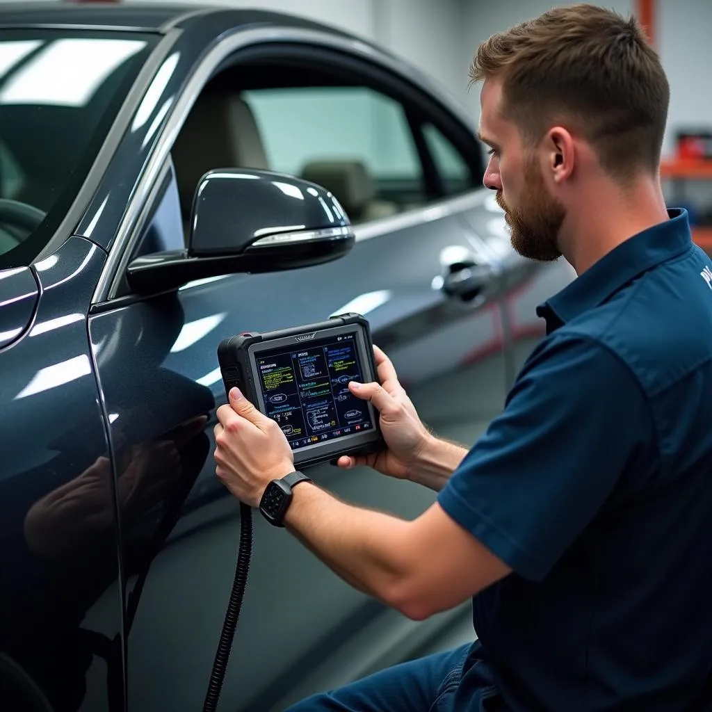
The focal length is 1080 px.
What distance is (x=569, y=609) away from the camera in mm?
1186

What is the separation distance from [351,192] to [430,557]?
190 centimetres

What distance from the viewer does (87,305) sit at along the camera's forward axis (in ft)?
4.33

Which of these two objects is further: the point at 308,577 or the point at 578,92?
the point at 308,577

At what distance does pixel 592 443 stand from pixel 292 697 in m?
0.77

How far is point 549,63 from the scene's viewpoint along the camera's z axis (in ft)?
3.95

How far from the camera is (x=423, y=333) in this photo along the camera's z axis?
2008mm

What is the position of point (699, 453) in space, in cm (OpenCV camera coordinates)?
(36, 10, 112)

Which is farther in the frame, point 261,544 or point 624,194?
point 261,544

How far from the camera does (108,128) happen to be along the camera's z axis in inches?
62.3

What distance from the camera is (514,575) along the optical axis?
1220 mm

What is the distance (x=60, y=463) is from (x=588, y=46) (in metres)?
0.74

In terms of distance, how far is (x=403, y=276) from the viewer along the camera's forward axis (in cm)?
205

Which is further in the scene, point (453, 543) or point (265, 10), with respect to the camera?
point (265, 10)

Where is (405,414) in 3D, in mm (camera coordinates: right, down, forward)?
(69, 81, 1496)

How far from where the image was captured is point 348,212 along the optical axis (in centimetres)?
295

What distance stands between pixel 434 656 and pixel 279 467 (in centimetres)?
42

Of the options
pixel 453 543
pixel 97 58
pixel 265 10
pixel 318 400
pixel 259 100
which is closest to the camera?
pixel 453 543

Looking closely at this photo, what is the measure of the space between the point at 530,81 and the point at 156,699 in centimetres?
87

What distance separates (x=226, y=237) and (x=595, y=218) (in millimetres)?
492

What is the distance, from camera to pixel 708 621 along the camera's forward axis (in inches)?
47.0

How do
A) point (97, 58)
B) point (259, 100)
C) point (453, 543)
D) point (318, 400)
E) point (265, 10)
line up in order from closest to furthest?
point (453, 543)
point (318, 400)
point (97, 58)
point (265, 10)
point (259, 100)

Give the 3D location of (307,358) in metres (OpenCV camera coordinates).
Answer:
(-0.06, 0.00, 1.43)
